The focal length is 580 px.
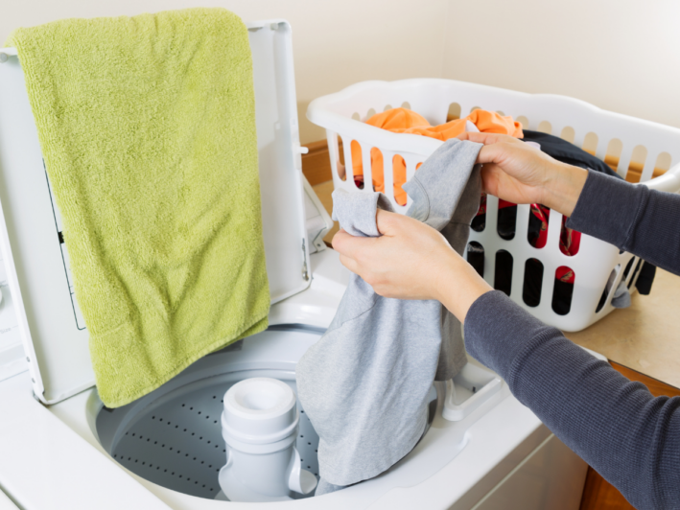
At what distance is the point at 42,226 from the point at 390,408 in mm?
435

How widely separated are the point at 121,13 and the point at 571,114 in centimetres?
91

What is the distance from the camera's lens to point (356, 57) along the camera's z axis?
1560 millimetres

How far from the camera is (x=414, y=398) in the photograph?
0.64m

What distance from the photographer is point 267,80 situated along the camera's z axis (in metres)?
0.80

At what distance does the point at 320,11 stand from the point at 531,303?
882 mm

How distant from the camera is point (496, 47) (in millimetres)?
1701

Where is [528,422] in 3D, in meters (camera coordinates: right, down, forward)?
(0.23, 0.20, 0.69)

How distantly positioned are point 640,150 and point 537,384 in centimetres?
119

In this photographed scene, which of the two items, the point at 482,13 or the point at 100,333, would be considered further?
the point at 482,13

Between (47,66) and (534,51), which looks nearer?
(47,66)

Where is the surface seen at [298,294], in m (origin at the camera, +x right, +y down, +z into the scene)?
(-0.07, 0.07, 0.95)

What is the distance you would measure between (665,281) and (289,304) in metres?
0.77

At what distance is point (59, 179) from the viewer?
592 mm

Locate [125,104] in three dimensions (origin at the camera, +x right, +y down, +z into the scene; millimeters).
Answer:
(-234, -164, 634)

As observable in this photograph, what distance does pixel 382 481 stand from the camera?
629 mm

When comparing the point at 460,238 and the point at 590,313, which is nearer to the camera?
the point at 460,238

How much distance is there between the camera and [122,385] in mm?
691

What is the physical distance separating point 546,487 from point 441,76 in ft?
4.64

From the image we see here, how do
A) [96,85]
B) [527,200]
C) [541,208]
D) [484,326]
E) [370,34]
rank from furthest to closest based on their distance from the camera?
[370,34] > [541,208] > [527,200] > [96,85] > [484,326]

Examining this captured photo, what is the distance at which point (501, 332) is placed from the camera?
503mm

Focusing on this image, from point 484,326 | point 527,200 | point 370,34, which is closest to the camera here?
point 484,326

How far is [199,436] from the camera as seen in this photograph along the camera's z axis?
0.92 meters
